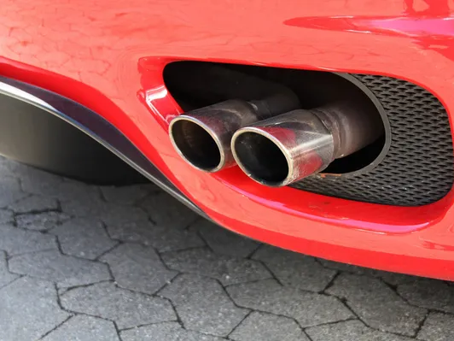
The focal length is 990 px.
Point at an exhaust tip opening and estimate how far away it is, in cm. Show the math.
Pixel: (260, 158)
Opposite edges: (235, 136), (284, 180)
Apparent size = sqrt((284 - 235)^2 + (180 - 136)^2) = 66 px
Physical size ≈ 8.6 cm
Distance = focal length * physical size / apparent size = 990 * 8.6 / 66 = 129.0 cm
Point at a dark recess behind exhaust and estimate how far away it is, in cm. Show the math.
Pixel: (379, 161)
Opposite edges: (169, 64), (453, 169)
Apparent size = sqrt((453 - 169)^2 + (169 - 64)^2) = 303 px
Physical size ≈ 40.9 cm
Distance = focal length * physical size / apparent size = 990 * 40.9 / 303 = 133.6 cm
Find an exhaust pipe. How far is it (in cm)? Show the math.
Pixel: (303, 141)
Opposite edges: (236, 160), (380, 120)
Apparent size = sqrt((380 - 236)^2 + (160 - 120)^2) = 149 px
Physical size ≈ 19.3 cm
Distance = focal length * physical size / apparent size = 990 * 19.3 / 149 = 128.2 cm
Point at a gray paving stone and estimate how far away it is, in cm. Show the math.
Pixel: (289, 302)
Opposite edges: (226, 289), (352, 315)
Apparent size = sqrt((352 - 226)^2 + (315 - 289)^2) = 129 px
Physical size ≈ 20.9 cm
Distance = focal length * physical size / apparent size = 990 * 20.9 / 129 = 160.4 cm
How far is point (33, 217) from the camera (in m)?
1.955
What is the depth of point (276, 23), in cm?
123.5
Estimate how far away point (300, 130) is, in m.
1.257
